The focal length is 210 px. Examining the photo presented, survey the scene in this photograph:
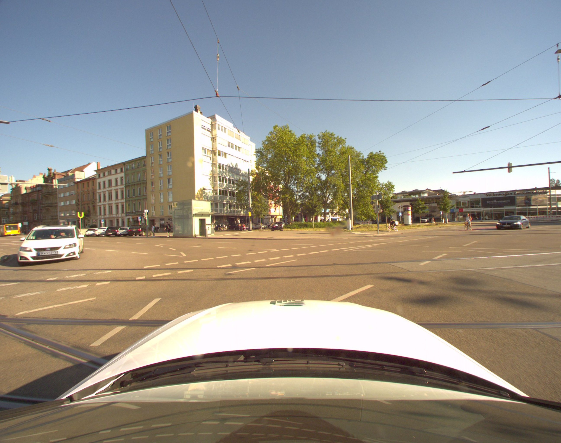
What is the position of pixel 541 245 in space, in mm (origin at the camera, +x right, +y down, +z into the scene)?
(11886, 1136, 9720)

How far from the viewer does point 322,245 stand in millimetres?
12110

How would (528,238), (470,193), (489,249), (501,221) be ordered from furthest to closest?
(470,193), (501,221), (528,238), (489,249)

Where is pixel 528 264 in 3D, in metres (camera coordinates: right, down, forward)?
(7.20, 1.29, 6.18)

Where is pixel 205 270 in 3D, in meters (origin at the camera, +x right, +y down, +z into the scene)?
(-2.58, 1.64, 6.87)

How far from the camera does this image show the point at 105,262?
912 cm

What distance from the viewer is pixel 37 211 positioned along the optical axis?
7728cm

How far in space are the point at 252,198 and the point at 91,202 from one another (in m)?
48.9

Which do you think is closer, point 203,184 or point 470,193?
point 203,184

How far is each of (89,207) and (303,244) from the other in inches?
2842

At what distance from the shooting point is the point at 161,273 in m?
6.62

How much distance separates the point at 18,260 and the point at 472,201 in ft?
271

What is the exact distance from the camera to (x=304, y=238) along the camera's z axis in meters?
18.0

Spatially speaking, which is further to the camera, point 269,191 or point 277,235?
point 269,191

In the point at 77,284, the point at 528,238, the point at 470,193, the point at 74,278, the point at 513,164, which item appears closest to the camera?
the point at 77,284

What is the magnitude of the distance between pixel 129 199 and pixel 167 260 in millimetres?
52210

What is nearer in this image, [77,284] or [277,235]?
[77,284]

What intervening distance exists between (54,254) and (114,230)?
1171 inches

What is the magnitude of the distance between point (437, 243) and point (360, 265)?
738 centimetres

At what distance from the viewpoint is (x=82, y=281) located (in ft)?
20.1

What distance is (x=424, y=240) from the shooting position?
13.4 m

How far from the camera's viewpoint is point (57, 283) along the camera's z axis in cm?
593

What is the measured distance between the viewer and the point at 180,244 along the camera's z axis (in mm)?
15707
